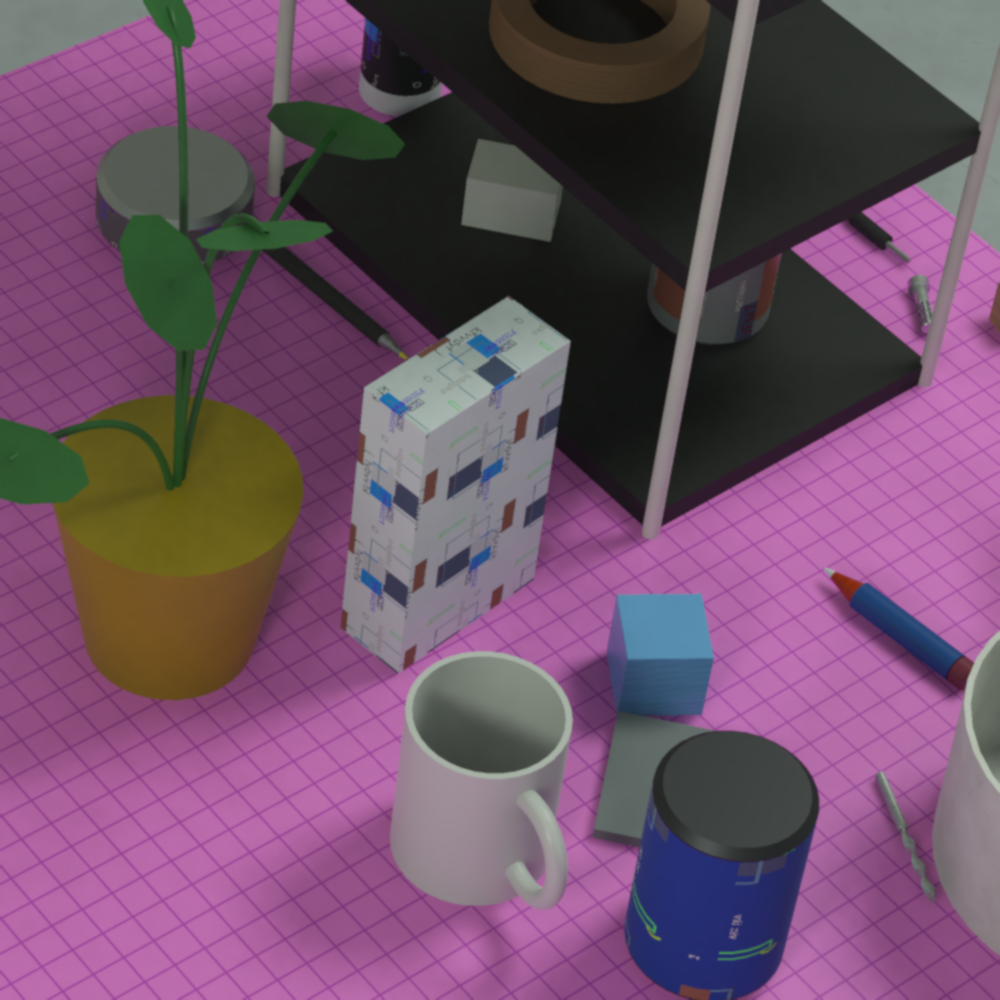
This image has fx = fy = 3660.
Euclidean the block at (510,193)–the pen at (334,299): 0.1 m
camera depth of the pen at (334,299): 1.9 m
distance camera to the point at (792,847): 1.6 m
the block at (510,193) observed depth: 2.0 m
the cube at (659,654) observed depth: 1.7 m
